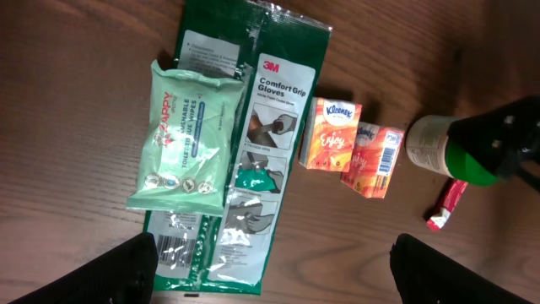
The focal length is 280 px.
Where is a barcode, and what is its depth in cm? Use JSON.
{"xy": [175, 247], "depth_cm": 27.4}
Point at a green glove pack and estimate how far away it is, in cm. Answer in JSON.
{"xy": [248, 41], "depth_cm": 25.4}
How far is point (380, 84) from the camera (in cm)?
31.6
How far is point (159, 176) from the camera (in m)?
0.238
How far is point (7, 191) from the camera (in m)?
0.235
